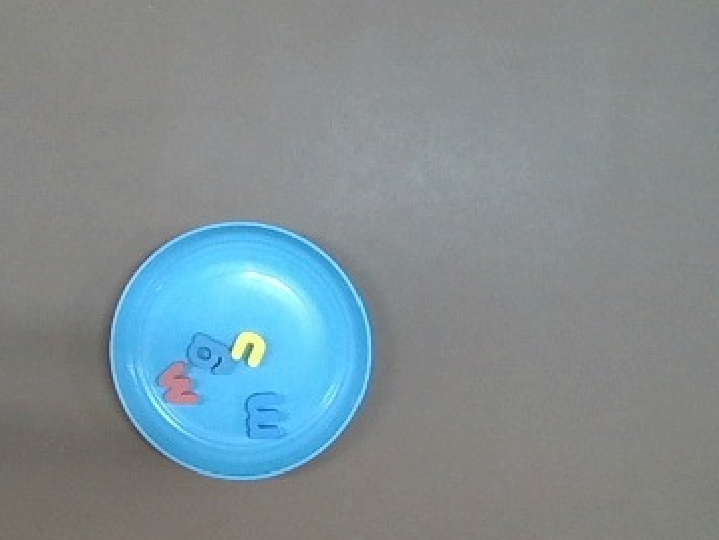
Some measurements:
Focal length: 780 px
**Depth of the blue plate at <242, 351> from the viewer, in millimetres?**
Approximately 599mm.

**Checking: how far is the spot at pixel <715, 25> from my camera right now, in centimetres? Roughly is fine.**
Close to 64cm.

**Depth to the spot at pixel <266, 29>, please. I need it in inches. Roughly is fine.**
Estimated at 23in.

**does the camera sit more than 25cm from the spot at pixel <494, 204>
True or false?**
True.

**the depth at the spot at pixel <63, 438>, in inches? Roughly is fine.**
The depth is 23in.

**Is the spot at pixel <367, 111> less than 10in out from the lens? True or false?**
False.

